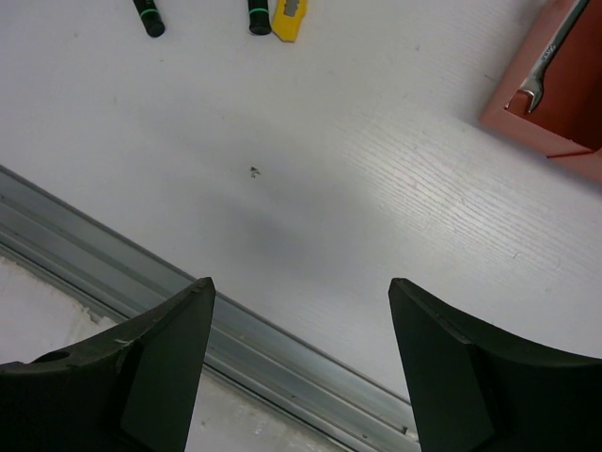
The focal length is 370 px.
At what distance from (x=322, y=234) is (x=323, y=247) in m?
0.011

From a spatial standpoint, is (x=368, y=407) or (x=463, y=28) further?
(x=368, y=407)

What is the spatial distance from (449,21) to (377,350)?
0.927 ft

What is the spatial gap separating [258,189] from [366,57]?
143mm

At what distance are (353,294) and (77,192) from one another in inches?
11.01

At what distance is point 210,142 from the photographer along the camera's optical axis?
1.082 feet

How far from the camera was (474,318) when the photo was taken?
3.86 inches

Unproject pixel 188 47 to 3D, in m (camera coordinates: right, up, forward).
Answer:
(-0.103, 0.159, 0.322)

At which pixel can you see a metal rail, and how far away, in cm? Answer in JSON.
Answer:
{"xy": [236, 330], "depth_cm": 34.9}

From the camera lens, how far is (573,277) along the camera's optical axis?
302 millimetres

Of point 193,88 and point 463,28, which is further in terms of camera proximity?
point 193,88

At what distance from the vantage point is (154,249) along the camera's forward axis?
1.149 feet

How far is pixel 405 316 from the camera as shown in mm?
126

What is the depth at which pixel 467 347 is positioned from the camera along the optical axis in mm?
80

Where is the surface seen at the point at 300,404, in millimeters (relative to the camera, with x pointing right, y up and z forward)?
(-5, -167, 350)

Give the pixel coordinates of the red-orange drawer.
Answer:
(527, 121)

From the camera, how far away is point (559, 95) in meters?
0.286

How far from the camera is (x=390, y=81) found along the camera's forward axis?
303 millimetres

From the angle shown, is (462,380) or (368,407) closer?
(462,380)
